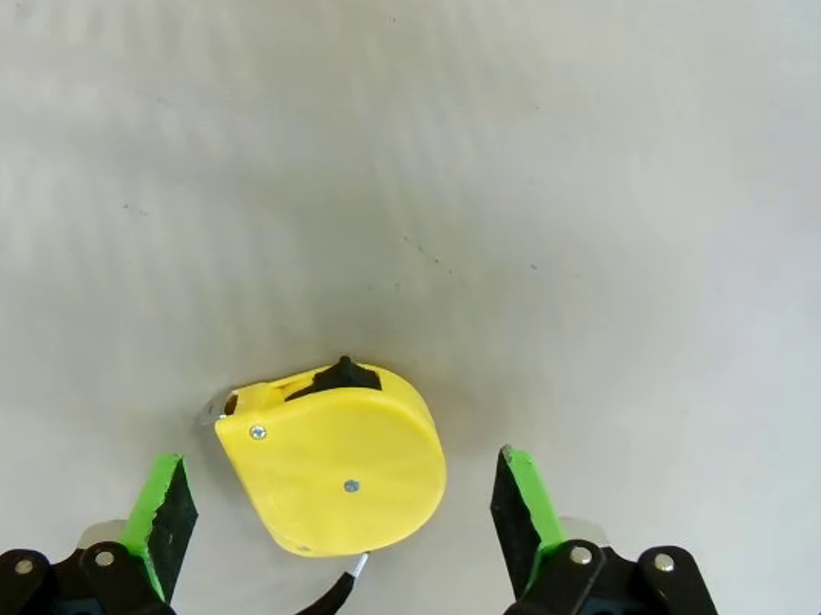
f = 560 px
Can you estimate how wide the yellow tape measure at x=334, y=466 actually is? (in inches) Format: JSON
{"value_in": 2.2}
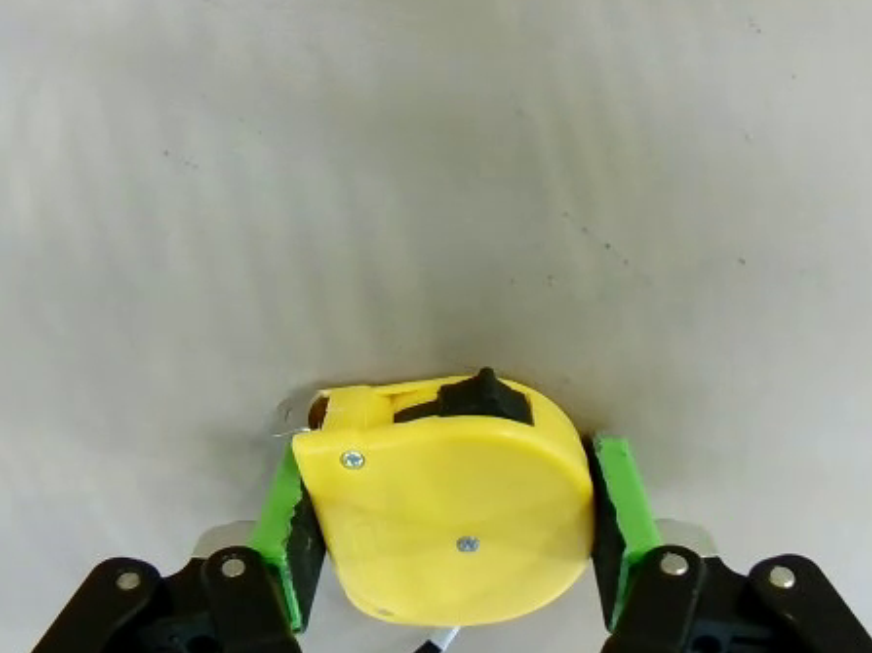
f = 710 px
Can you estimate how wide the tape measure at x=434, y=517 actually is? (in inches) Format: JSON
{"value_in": 2.0}
